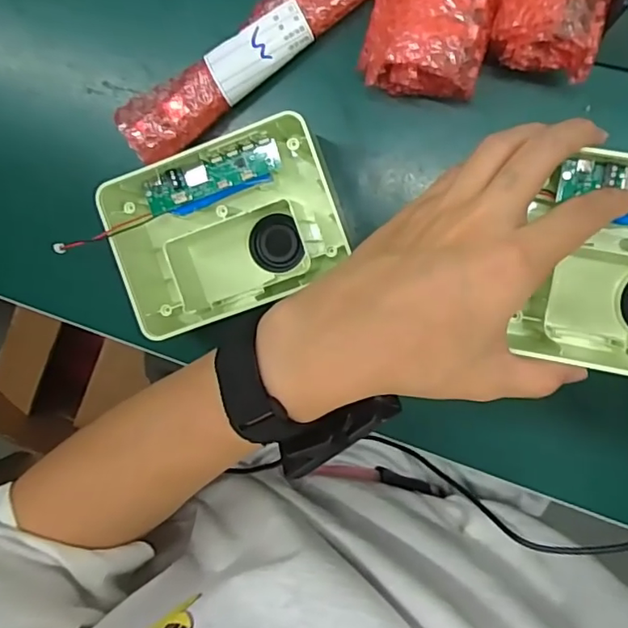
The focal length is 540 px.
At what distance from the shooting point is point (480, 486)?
0.487 meters

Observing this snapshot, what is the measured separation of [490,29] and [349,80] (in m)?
0.096

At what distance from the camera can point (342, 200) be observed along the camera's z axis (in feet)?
1.223

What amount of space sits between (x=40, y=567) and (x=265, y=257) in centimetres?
20.8

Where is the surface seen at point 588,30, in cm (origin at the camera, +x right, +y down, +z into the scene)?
(14.2, -14.7, 26.1)

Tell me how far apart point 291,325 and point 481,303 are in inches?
3.33

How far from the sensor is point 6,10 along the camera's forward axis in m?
0.397

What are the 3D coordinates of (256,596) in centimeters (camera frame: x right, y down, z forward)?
(-2.6, 12.9, 26.7)

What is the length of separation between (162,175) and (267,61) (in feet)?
0.332

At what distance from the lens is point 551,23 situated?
25.8 centimetres

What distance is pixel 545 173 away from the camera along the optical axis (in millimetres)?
230

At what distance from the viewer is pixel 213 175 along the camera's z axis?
34.7 cm

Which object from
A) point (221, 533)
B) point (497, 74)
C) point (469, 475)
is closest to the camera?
point (497, 74)

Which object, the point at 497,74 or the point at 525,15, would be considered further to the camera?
the point at 497,74

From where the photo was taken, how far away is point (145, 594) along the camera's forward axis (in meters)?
0.316

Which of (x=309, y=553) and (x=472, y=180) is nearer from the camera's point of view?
(x=472, y=180)

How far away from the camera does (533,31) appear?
269 mm

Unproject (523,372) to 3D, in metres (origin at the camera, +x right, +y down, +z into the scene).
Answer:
(0.100, 0.027, 0.256)

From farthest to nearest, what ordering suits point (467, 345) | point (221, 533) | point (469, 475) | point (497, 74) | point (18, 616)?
1. point (469, 475)
2. point (221, 533)
3. point (497, 74)
4. point (18, 616)
5. point (467, 345)

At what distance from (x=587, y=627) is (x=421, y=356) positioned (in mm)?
194

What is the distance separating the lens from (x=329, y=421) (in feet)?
0.886

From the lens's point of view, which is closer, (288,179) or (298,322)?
(298,322)

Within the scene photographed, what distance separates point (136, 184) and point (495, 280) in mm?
247
